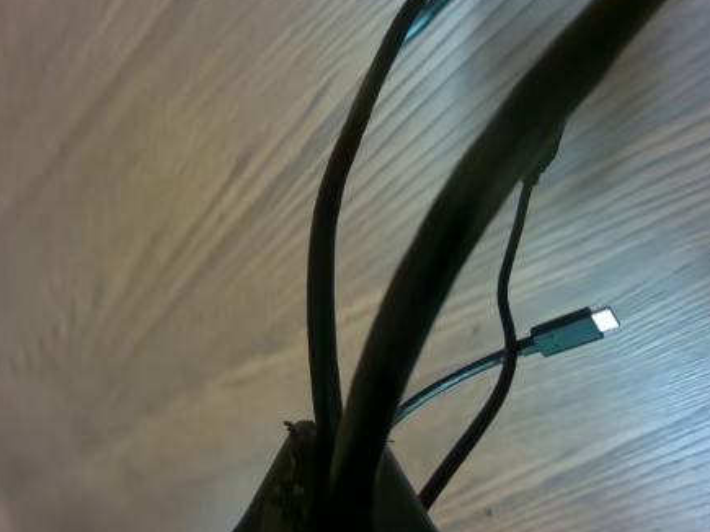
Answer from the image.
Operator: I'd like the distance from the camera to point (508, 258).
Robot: Estimated at 31.1 centimetres.
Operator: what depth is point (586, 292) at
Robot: Somewhere near 30.5 centimetres.
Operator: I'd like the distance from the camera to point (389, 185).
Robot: I'd say 31.4 centimetres.
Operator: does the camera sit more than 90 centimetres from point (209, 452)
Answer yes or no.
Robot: no
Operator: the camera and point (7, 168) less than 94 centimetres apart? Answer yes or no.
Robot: yes
